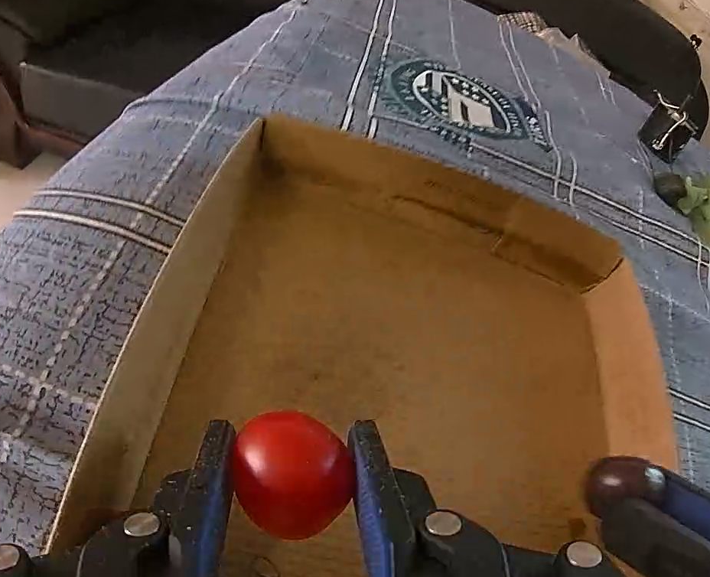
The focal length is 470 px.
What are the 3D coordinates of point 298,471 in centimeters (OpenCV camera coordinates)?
(-1.2, 4.0, 9.7)

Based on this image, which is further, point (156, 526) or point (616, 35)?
point (616, 35)

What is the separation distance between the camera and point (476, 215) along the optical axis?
0.23m

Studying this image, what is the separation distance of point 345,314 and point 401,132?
15.0 cm

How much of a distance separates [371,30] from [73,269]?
1.123 ft

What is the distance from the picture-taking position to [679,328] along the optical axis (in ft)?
0.88

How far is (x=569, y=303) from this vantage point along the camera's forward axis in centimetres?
23.8

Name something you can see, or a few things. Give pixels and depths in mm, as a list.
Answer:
- open cardboard box (418,301): 203 mm
- red tomato (289,475): 96 mm
- avocado (626,481): 123 mm

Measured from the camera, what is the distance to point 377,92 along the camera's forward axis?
0.31m

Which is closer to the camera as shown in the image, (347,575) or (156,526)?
(156,526)

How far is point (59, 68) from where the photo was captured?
81.6cm

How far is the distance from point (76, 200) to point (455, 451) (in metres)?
0.19

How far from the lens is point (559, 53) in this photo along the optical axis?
1.794ft

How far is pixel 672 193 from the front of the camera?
0.38m

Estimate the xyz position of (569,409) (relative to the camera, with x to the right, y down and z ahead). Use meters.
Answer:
(0.100, 0.053, 0.195)

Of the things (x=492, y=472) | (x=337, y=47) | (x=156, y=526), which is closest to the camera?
(x=156, y=526)

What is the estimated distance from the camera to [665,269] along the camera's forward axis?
0.30m

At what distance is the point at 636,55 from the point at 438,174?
4.225 feet
